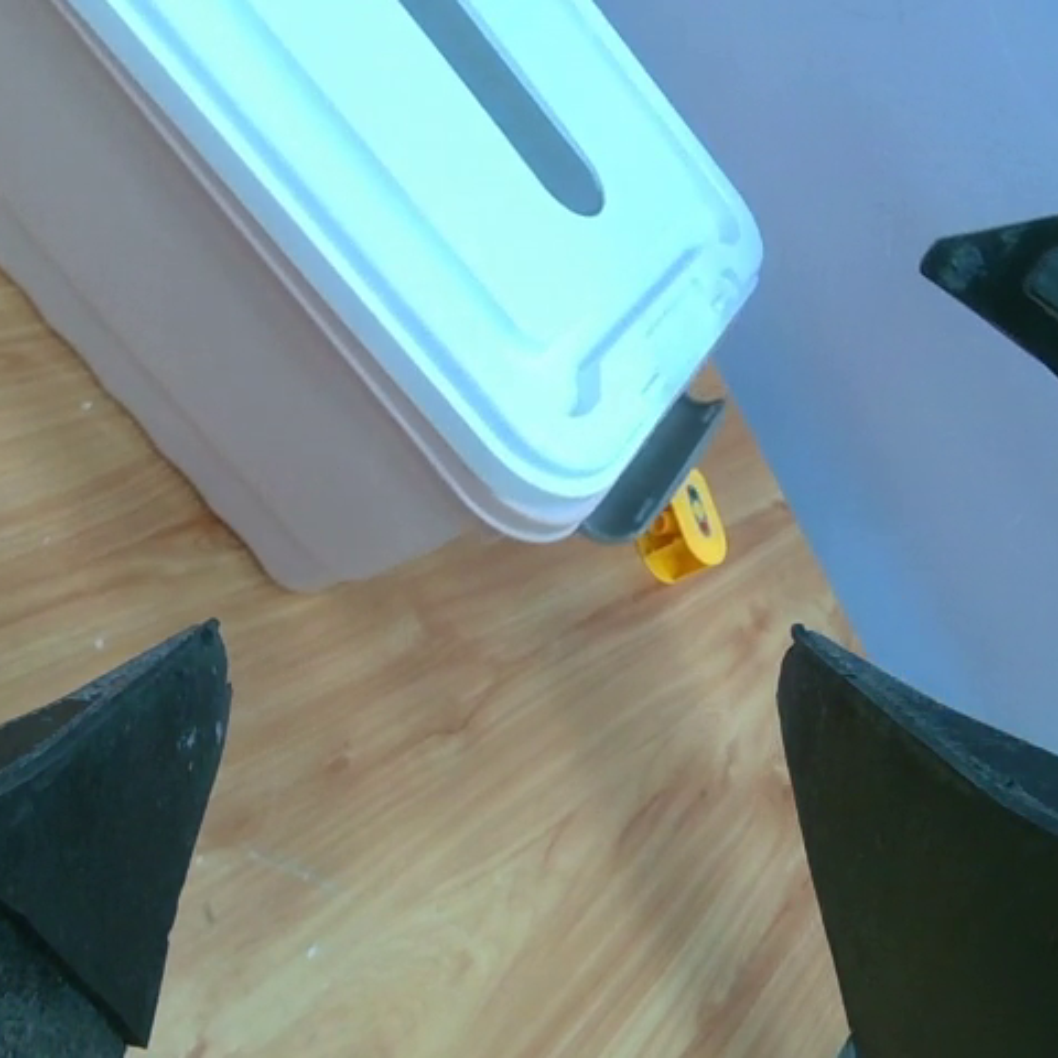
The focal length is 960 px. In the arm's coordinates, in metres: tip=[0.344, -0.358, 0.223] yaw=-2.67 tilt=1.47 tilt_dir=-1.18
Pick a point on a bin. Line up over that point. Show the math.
Bin: pixel (362, 219)
Where the gripper would land: (70, 872)
Offset right in the image ≈ -0.011 m, ignoring height (the point only appears right of the landing spot because of the viewpoint)
Offset up in the image ≈ 0.133 m
Image right, in the arm's axes = (cos(yaw), sin(yaw)) = (cos(-2.67), sin(-2.67)) = (-0.891, -0.454)
Image up, in the arm's axes = (-sin(yaw), cos(yaw)) = (0.454, -0.891)
Move = offset right * image right + offset up * image up = -0.011 * (-0.891, -0.454) + 0.133 * (0.454, -0.891) = (0.070, -0.114) m
New position = tip + move = (0.344, -0.358) + (0.070, -0.114) = (0.414, -0.472) m
Length of the move = sqrt(0.070^2 + (-0.114)^2) = 0.134 m
Lined up before moving (within 0.02 m)? 0.134 >= 0.02, so no
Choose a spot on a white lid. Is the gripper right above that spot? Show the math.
White lid: pixel (538, 314)
Where the gripper would land: (70, 872)
Offset right in the image ≈ 0.049 m
Offset up in the image ≈ 0.138 m
Image right, in the arm's axes = (cos(yaw), sin(yaw)) = (cos(-2.67), sin(-2.67)) = (-0.891, -0.454)
Image up, in the arm's axes = (-sin(yaw), cos(yaw)) = (0.454, -0.891)
Move = offset right * image right + offset up * image up = 0.049 * (-0.891, -0.454) + 0.138 * (0.454, -0.891) = (0.019, -0.145) m
New position = tip + move = (0.344, -0.358) + (0.019, -0.145) = (0.363, -0.503) m
Length of the move = sqrt(0.019^2 + (-0.145)^2) = 0.146 m
Lined up (within 0.02 m)? 0.146 >= 0.02, so no
